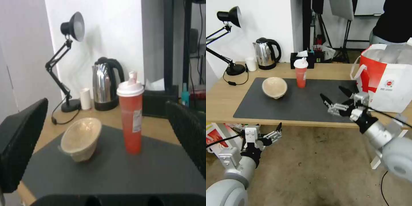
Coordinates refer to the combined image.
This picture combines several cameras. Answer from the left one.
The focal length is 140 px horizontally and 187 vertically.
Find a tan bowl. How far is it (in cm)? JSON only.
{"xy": [81, 137], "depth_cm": 59.4}
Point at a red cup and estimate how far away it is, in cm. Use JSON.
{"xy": [131, 120], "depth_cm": 45.9}
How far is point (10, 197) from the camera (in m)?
1.266
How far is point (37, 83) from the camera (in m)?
1.272
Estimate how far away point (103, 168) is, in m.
0.472
